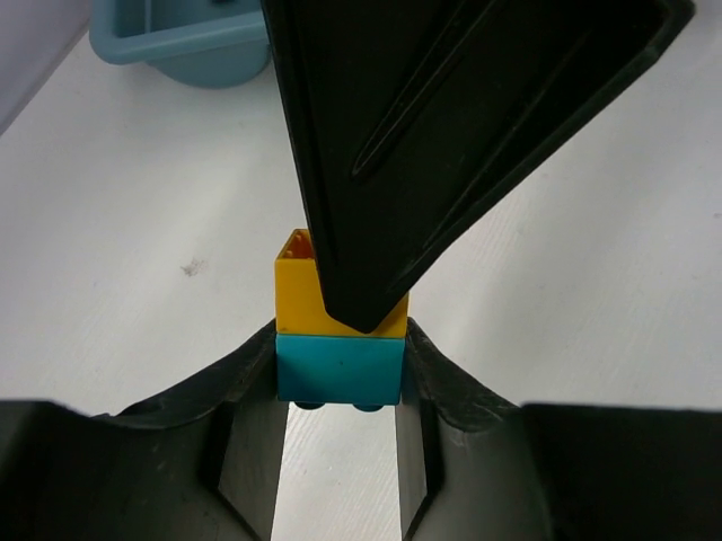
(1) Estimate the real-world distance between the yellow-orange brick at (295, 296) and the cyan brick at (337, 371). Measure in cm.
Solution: 2.2 centimeters
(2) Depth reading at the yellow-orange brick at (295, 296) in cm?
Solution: 10.8 centimeters
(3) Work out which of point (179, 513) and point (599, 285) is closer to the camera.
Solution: Point (179, 513)
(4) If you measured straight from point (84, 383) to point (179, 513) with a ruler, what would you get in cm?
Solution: 36.4 centimeters
